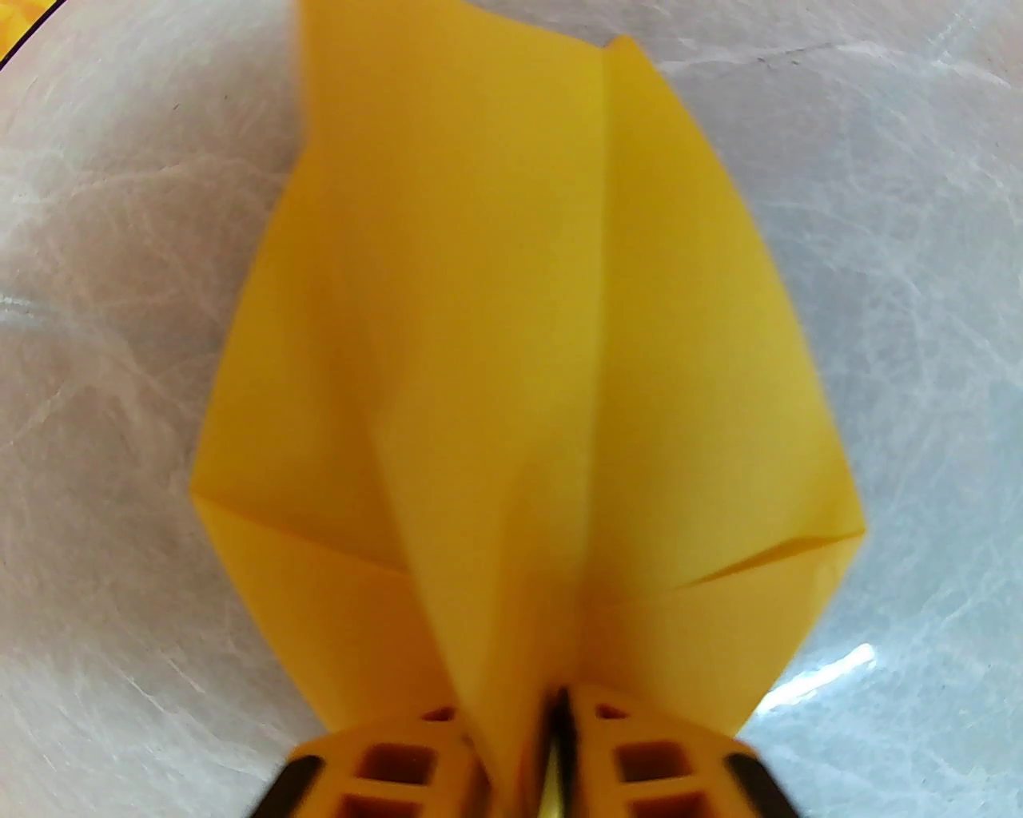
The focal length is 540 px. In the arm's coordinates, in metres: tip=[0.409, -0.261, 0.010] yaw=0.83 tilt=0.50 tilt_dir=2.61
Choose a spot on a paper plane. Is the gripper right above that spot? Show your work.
Paper plane: at (527, 336)
Where the gripper would land: (482, 674)
Error right in the image ~ 0.008 m
Error up in the image ~ 0.061 m
Image right, in the arm's axes = (cos(yaw), sin(yaw)) = (cos(0.83), sin(0.83)) = (0.675, 0.738)
Image up, in the arm's axes = (-sin(yaw), cos(yaw)) = (-0.738, 0.675)
Move = error right * image right + error up * image up = 0.008 * (0.675, 0.738) + 0.061 * (-0.738, 0.675) = (-0.040, 0.047) m
New position = tip + move = (0.409, -0.261) + (-0.040, 0.047) = (0.369, -0.214) m
Distance to move = sqrt((-0.040)**2 + 0.047**2) = 0.062 m
Lined up (within 0.02 m)? 0.062 >= 0.02, so no
